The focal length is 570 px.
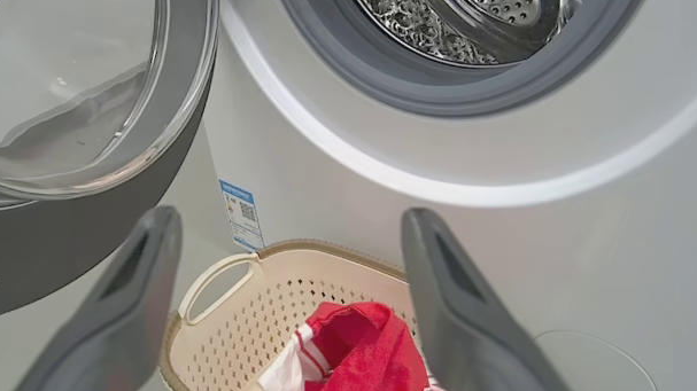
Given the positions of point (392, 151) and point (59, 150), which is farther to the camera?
point (392, 151)

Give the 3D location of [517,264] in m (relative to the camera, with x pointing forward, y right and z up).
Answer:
(0.499, 0.140, -0.059)

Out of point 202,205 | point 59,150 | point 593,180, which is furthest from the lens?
point 202,205

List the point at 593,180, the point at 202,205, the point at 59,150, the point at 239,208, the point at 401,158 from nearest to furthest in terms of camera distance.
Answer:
the point at 59,150 < the point at 593,180 < the point at 401,158 < the point at 239,208 < the point at 202,205

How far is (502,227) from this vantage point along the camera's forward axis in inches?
19.20

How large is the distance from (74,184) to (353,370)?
266mm

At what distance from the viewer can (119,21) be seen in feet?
1.26

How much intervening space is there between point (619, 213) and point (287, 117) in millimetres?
301

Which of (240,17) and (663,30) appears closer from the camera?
(663,30)

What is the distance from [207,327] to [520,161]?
32.4cm

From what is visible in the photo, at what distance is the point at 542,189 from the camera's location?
46.1 cm

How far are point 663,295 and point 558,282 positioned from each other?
7.4cm

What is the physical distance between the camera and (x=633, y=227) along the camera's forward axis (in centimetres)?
42.8

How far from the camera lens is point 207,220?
919mm

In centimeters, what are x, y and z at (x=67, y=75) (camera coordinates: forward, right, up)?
(35.3, -18.7, 8.1)

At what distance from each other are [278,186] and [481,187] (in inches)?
9.18

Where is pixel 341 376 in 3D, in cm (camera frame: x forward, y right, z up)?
(46.7, -0.7, -15.2)

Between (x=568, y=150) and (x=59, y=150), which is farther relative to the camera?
(x=568, y=150)

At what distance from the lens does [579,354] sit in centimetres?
51.4

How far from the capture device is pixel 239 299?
57.5 cm

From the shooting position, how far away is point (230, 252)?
2.726 ft

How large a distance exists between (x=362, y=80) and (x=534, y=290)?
0.776 ft

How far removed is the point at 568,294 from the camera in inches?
19.23
